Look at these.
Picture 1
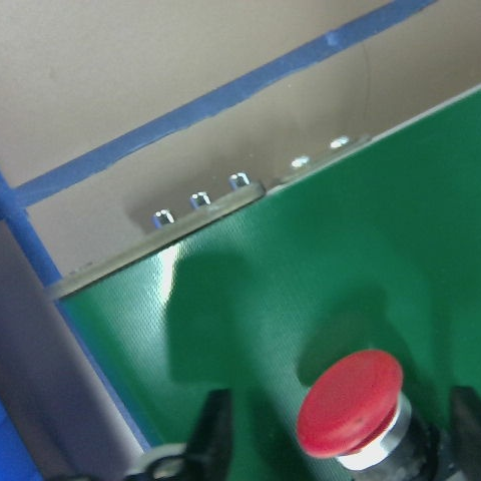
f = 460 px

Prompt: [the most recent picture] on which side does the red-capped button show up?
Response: Right.

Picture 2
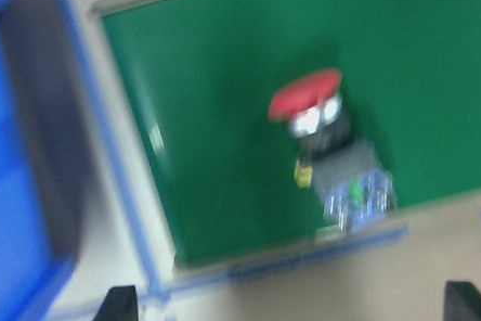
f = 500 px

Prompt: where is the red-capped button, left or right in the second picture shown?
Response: Right.

